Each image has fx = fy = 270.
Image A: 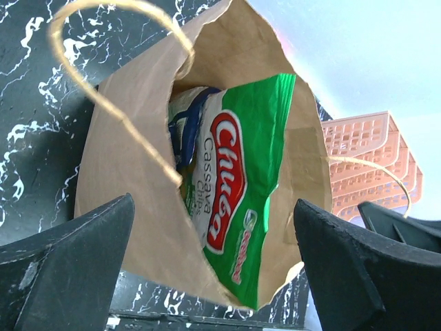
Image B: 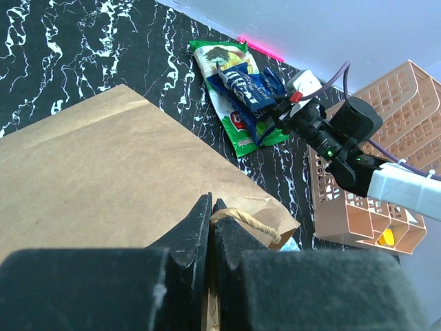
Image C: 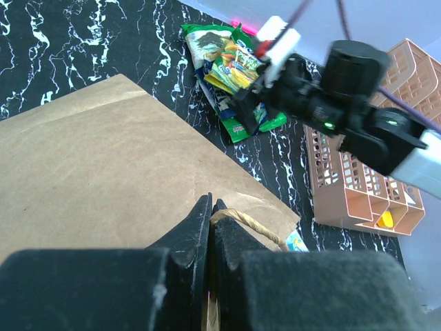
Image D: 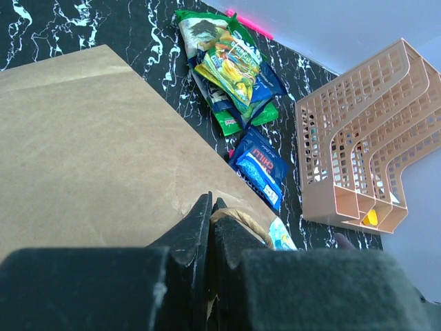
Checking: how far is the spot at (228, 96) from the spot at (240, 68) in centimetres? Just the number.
6.6
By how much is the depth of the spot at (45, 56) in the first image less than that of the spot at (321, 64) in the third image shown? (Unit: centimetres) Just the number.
49.6
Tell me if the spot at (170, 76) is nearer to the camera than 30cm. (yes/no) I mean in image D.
no
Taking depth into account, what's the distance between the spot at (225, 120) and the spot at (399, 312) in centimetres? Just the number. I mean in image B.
56.8
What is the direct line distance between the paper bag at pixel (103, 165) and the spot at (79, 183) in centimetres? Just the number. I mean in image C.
2.5
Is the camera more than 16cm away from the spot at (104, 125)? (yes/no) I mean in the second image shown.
yes
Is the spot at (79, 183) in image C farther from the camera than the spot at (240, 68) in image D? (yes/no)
no
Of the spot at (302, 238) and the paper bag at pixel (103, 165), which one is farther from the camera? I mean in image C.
spot at (302, 238)
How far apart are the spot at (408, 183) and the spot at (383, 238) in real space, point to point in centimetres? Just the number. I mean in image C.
49.6
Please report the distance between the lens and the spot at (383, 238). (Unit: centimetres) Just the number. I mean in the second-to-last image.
73.3
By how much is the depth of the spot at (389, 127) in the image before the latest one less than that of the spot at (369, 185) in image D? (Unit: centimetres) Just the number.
39.5
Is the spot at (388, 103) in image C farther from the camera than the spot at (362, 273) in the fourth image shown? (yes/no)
yes
